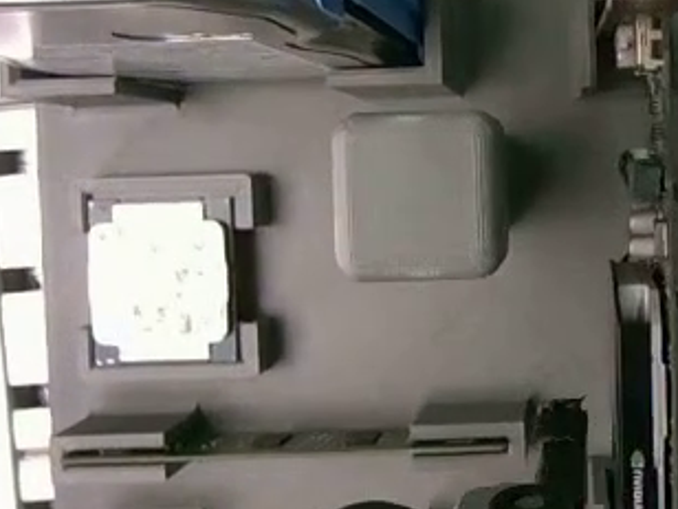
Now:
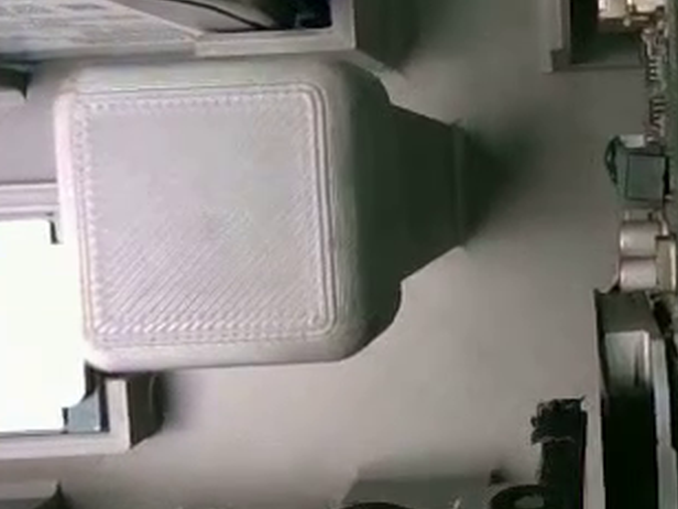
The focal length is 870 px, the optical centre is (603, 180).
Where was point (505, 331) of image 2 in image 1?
[539, 293]
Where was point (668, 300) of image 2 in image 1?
[662, 265]
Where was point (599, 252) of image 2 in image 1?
[614, 230]
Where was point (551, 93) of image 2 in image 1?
[579, 113]
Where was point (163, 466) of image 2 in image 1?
[281, 389]
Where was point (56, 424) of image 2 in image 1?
[203, 355]
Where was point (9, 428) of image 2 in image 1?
[169, 357]
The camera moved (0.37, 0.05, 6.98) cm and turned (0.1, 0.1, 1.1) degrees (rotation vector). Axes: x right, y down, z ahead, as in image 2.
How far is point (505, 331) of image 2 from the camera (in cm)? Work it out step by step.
Same point in image 1: (539, 293)
Lens distortion: small
With the camera's turn undone = (539, 293) rotated by (-0.1, -0.1, -1.1) degrees = (540, 296)
Parallax in x = 540 - 505 = 35 px
Pixels from centre = 540 - 603 = -63 px
Depth = (focal length · move right - pixels from centre · move ahead) / parallax = (870 · 0.37 - (-63) · 6.98) / 35 = (321.9 - (-439.74)) / 35 = 761.64 / 35 = 21.8 cm
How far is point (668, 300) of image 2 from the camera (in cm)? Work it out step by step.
Same point in image 1: (662, 265)
Lens distortion: small
With the camera's turn undone = (662, 265) rotated by (-0.1, -0.1, -1.1) degrees = (662, 265)
Parallax in y = 265 - 300 = -35 px
Pixels from centre = 265 - 180 = 85 px
Depth = (focal length · move down - pixels from centre · move ahead) / parallax = (870 · 0.05 - 85 · 6.98) / (-35) = (43.5 - 593.3) / (-35) = -549.8 / (-35) = 15.7 cm
